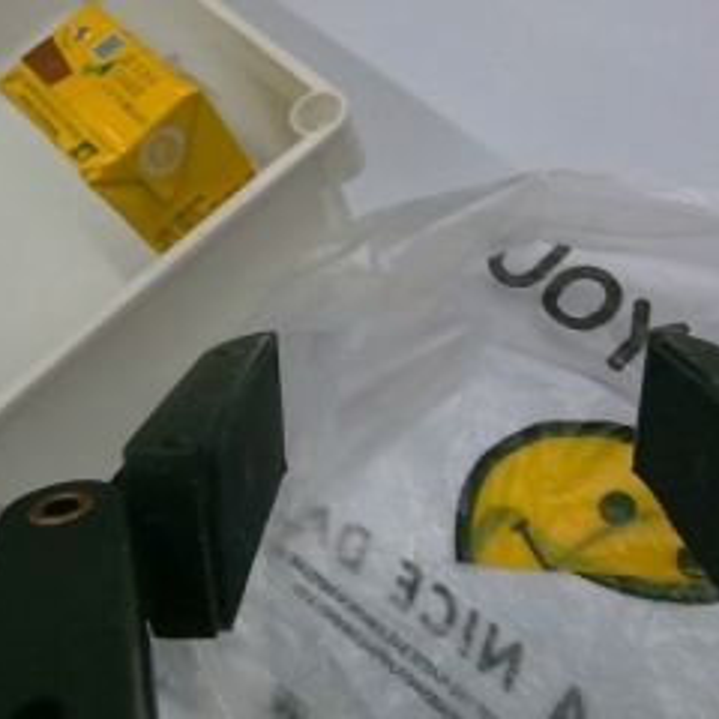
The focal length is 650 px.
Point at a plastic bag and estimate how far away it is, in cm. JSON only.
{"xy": [471, 313], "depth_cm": 24.3}
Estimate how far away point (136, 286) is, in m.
0.189
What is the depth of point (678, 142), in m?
0.261
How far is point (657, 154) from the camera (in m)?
0.260
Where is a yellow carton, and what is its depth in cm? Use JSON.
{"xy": [124, 112], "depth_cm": 17.7}
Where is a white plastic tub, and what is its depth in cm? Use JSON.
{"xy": [22, 328], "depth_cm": 29.7}
